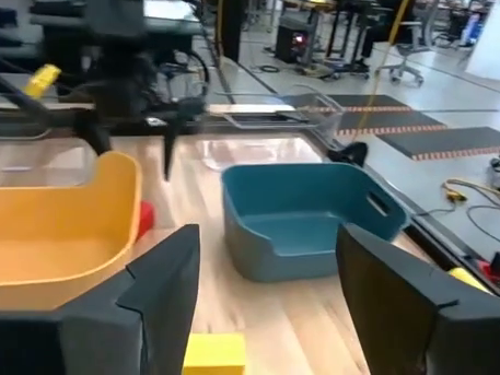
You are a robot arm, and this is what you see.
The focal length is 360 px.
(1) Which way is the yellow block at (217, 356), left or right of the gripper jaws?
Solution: left
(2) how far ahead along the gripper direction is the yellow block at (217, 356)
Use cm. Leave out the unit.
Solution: 12.2
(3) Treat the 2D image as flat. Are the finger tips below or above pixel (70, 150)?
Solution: below
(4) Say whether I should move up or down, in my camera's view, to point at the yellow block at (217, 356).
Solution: down
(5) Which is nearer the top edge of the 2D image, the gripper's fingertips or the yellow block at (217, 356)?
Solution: the gripper's fingertips
